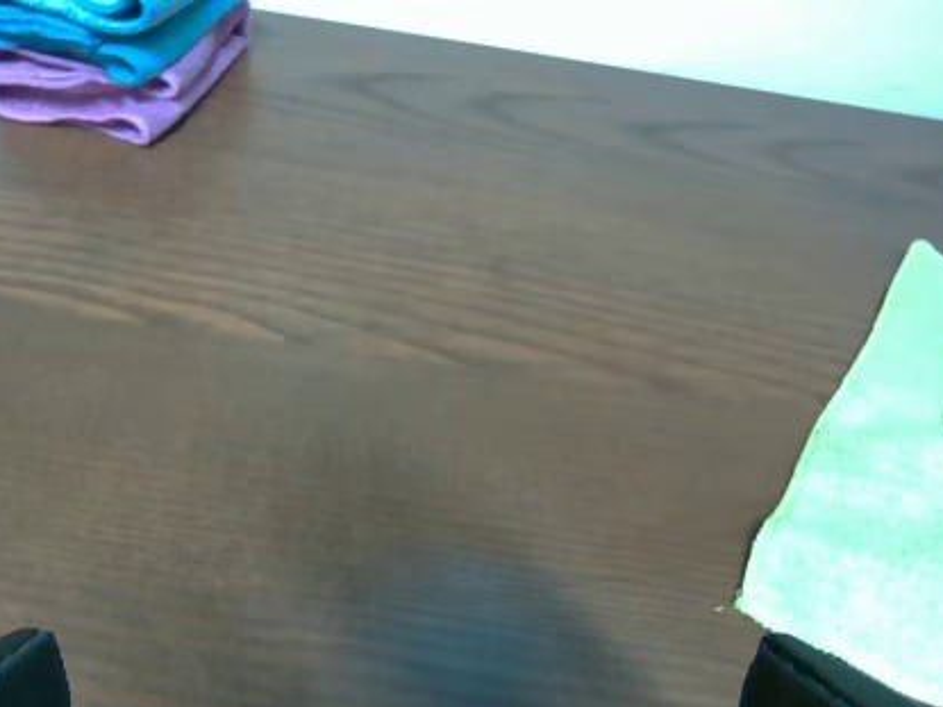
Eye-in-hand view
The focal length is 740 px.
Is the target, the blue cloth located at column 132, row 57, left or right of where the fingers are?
left
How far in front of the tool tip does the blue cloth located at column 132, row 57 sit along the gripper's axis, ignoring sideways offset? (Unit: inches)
13.5 in
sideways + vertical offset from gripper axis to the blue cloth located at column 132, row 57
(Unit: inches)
left by 5.3 in and up by 2.7 in
